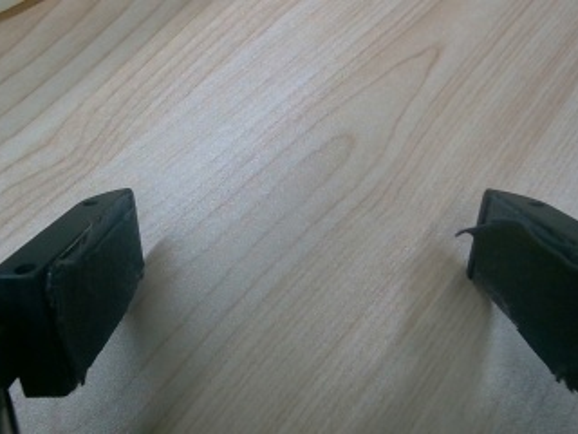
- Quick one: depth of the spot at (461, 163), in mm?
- 115 millimeters.
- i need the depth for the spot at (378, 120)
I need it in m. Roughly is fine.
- 0.12 meters.
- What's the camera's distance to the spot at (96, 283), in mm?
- 70 millimeters.
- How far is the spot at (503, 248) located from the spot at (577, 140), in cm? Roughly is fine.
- 7 centimeters.
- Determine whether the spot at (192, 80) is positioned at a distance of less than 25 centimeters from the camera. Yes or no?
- Yes.
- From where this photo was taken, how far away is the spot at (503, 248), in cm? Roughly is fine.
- 8 centimeters.
